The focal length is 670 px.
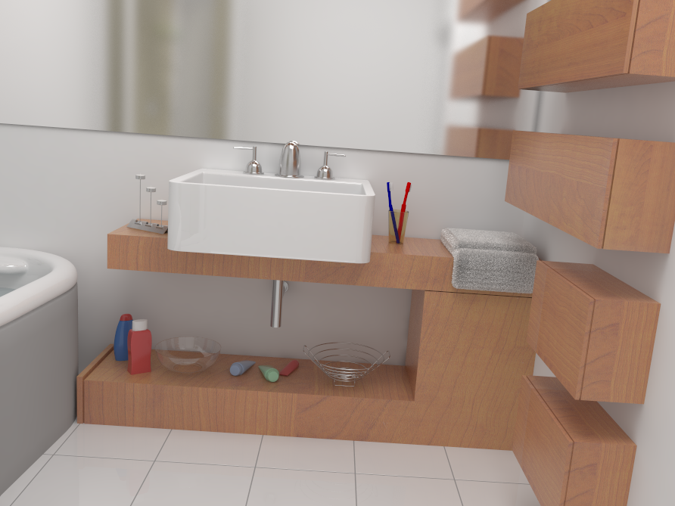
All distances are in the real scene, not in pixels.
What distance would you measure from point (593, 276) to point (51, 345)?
1.70 m

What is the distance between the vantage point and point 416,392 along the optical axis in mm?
2425

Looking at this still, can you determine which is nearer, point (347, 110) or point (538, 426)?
point (538, 426)

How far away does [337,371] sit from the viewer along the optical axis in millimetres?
2439

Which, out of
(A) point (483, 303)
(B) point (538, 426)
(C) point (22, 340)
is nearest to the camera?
(B) point (538, 426)

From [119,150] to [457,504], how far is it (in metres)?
1.78

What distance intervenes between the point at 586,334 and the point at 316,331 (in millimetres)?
1393

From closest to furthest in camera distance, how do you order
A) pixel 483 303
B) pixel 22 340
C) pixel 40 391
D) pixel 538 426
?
pixel 538 426 < pixel 22 340 < pixel 40 391 < pixel 483 303

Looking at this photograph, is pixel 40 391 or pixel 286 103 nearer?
pixel 40 391

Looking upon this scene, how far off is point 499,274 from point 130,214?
1438mm

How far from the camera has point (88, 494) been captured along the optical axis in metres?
2.02

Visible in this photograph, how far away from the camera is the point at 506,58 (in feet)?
8.30

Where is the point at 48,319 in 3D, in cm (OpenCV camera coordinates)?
(-94, 22, 219)

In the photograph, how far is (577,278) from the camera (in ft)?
5.64

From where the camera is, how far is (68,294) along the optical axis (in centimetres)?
232

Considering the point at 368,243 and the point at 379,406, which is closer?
the point at 368,243

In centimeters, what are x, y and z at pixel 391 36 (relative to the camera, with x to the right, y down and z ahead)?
(20, -81, 251)

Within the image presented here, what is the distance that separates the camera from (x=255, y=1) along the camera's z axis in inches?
98.1

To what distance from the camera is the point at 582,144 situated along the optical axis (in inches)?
64.1

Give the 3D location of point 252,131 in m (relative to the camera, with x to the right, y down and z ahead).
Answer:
(-0.33, -0.47, 2.59)

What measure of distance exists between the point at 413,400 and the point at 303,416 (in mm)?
403

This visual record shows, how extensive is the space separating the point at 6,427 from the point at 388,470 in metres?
1.20

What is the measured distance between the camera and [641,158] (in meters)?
1.45
